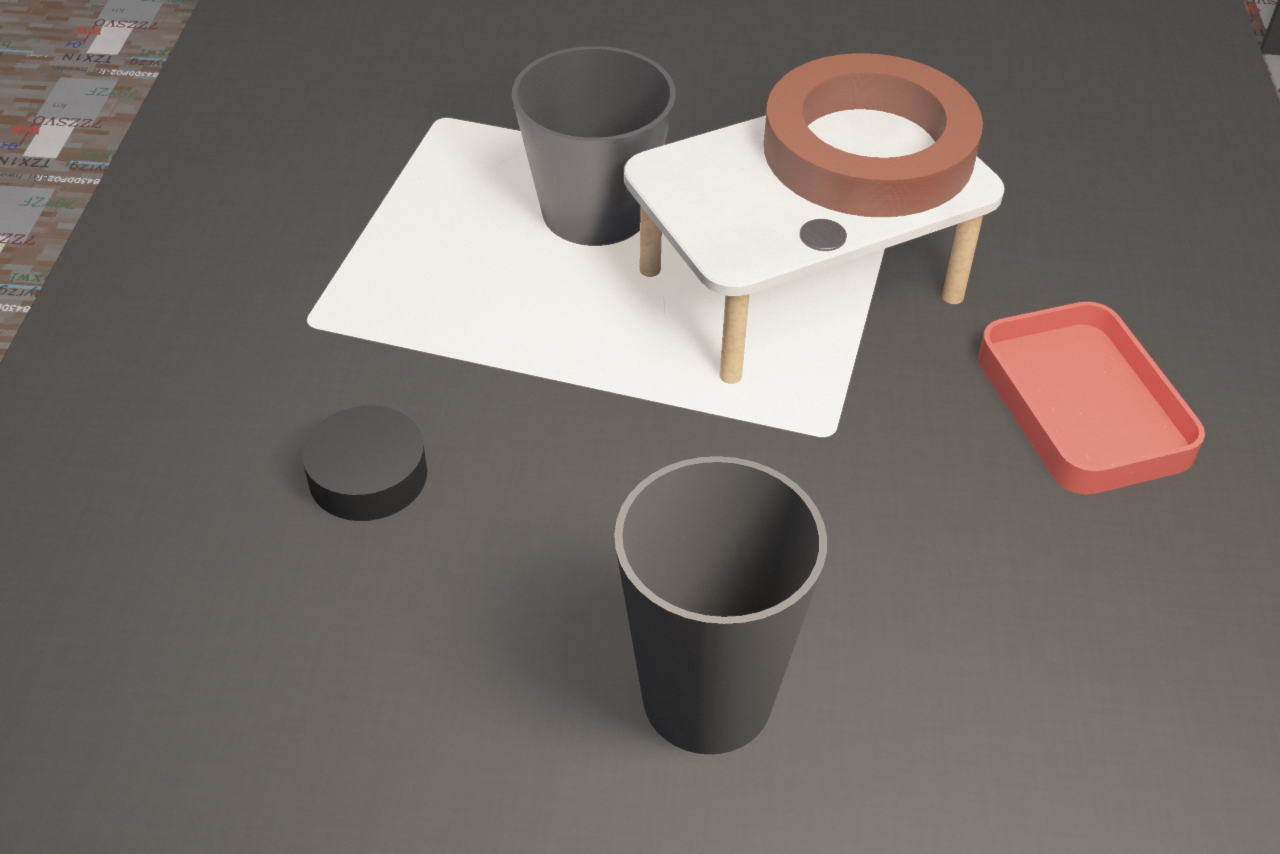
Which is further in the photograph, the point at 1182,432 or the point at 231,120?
the point at 231,120

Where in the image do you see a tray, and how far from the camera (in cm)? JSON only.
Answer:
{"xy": [1089, 397], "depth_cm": 76.1}

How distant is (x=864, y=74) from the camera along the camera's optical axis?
0.792 meters

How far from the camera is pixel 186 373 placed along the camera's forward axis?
2.525ft

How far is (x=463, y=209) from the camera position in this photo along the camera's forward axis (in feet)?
2.836

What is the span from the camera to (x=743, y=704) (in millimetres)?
585

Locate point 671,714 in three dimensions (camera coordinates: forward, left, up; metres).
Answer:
(0.599, -0.013, -0.118)

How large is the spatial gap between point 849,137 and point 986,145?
162 mm

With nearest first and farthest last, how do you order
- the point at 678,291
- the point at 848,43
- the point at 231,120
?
the point at 678,291 → the point at 231,120 → the point at 848,43

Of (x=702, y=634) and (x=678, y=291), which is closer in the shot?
(x=702, y=634)

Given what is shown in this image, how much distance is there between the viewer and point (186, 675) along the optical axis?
2.108 feet

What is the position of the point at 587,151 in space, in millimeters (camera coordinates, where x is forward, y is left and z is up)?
(779, 28, 148)

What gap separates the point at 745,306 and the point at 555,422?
11.4cm

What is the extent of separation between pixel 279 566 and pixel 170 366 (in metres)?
0.155

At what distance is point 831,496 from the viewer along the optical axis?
2.351 feet

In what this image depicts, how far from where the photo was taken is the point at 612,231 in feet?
2.739

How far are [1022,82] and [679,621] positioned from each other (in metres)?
0.574

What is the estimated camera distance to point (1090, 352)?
78.3 centimetres
